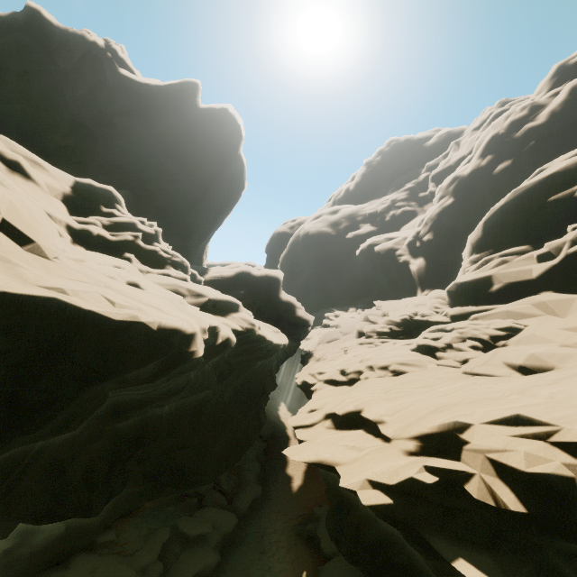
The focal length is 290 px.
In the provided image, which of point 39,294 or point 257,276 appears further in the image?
point 257,276

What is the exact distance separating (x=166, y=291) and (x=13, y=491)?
6.10 meters

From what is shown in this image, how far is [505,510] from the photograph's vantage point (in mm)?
3955

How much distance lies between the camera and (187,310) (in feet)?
25.2

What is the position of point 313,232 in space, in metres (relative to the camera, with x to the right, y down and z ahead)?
(6.04, -13.72, 70.25)

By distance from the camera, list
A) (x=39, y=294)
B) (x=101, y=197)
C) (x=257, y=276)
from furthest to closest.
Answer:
(x=257, y=276) > (x=101, y=197) > (x=39, y=294)

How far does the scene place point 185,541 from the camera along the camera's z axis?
15359 mm

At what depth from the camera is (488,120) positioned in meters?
51.3

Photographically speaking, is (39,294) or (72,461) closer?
(39,294)

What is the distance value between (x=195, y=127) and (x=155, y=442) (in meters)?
34.2

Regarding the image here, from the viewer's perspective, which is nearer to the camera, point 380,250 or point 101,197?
point 101,197

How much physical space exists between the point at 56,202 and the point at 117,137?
28.6 m

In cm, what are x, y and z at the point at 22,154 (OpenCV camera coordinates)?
(-890, -449, 967)

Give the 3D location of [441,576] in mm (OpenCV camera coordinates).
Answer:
(2682, 5055, 5062)

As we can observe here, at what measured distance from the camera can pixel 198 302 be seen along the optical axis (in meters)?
11.1

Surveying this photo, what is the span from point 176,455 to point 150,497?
3.94 meters

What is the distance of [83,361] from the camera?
4336mm

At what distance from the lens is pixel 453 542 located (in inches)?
167

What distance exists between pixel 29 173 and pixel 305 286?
210ft

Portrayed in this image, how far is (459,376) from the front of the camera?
11.1m

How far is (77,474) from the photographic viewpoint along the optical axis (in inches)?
333

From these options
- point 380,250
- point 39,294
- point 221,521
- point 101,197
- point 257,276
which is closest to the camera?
point 39,294

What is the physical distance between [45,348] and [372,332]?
1930 centimetres
